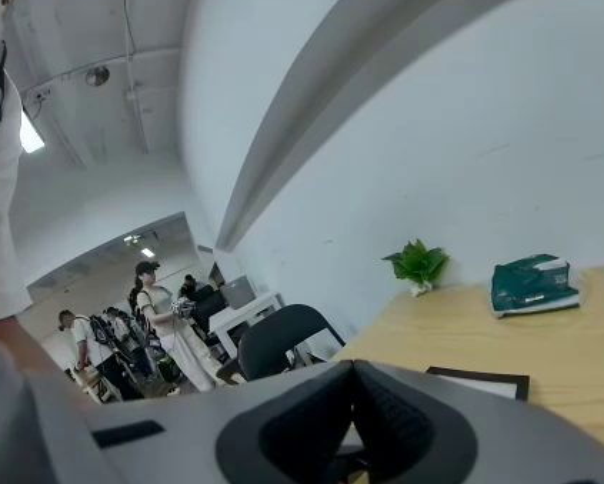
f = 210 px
| camera proximity the spot at pixel x=250, y=227 vs the spot at pixel x=183, y=179 | spot at pixel x=250, y=227 |
| the spot at pixel x=427, y=193 depth value (m) | 0.5 |
| distance the spot at pixel x=189, y=90 to the spot at pixel x=183, y=179 (m) | 1.7 |
| the spot at pixel x=530, y=209 z-depth (m) | 0.3 |
| lens-to-spot at pixel x=290, y=291 distance (m) | 1.7 |
| the spot at pixel x=530, y=267 distance to camera (m) | 0.3 |
| camera depth of the spot at pixel x=189, y=90 (m) | 1.7 |
| direct distance the spot at pixel x=290, y=291–the spot at pixel x=427, y=193 (m) | 1.4 |
